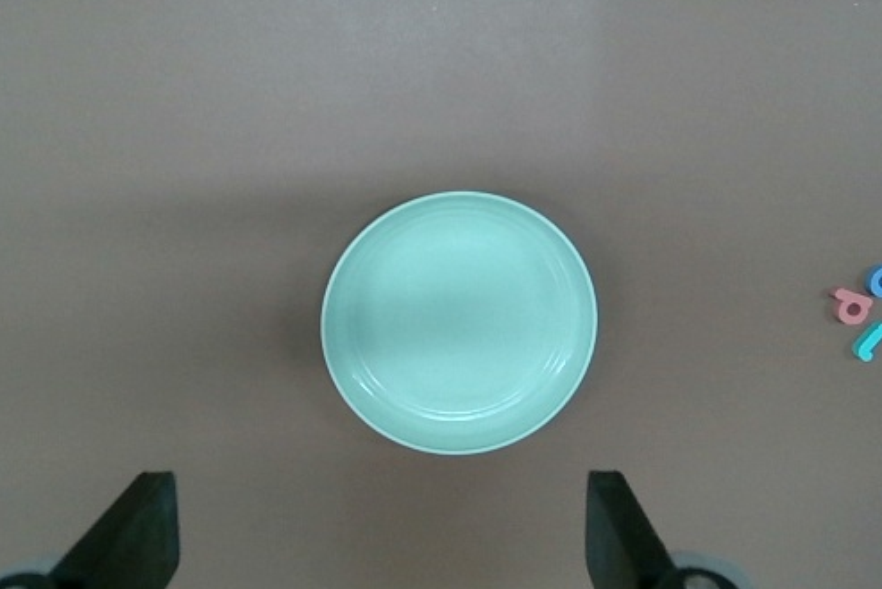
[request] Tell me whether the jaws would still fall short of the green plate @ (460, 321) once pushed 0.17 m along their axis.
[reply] Yes
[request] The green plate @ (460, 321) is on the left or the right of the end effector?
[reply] right
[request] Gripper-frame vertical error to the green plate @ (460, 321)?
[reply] 0.041 m down
